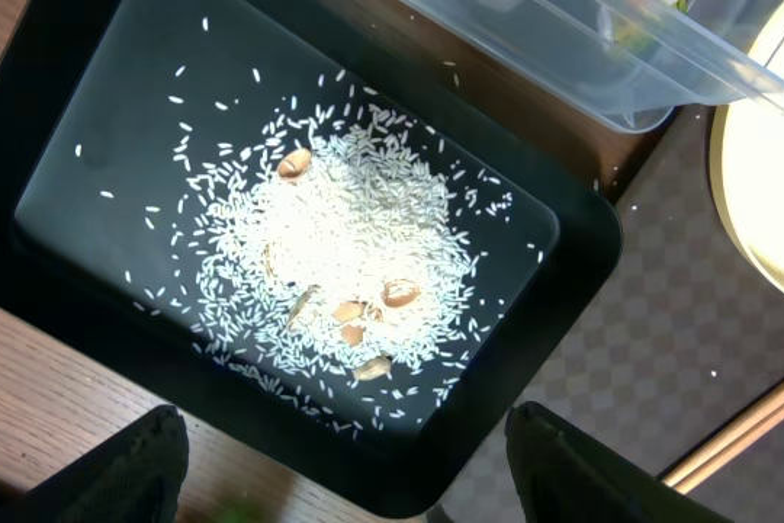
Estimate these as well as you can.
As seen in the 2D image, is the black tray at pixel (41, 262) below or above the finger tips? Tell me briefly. The black tray at pixel (41, 262) appears above the finger tips in the 2D image.
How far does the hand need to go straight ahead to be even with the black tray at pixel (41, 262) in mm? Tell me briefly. It's 149 millimetres.
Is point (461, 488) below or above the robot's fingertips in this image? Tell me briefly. In the image, point (461, 488) is below the robot's fingertips.
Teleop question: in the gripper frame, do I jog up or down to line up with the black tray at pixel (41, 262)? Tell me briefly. It's down.
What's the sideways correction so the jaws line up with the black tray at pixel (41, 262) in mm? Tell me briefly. 158 millimetres left.
